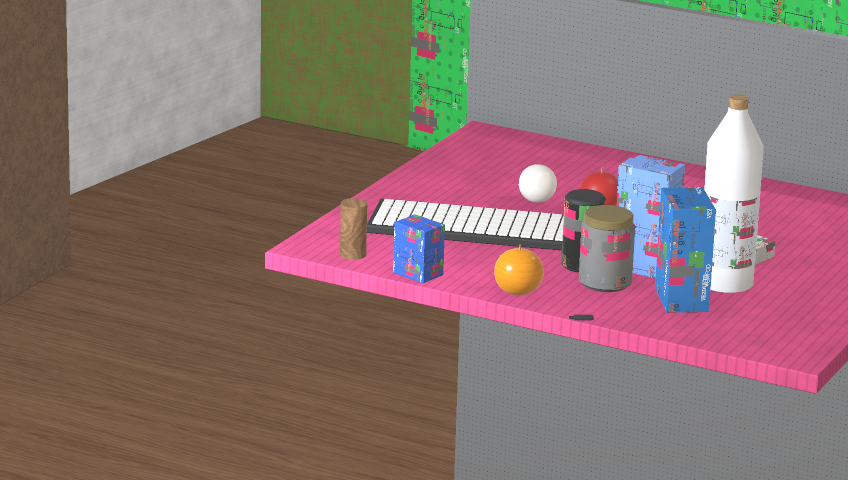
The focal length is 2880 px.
### Looking at this photo, is the jar seen at (607, 248) or pixel (416, 314) farther from where the picture was taken?
pixel (416, 314)

### Can you tell if pixel (105, 295) is closer to the camera than the bottle seen at (734, 196)?
no

### How far does pixel (551, 457) lie from the point of view of this shot? In feet, please.
approximately 17.9 feet

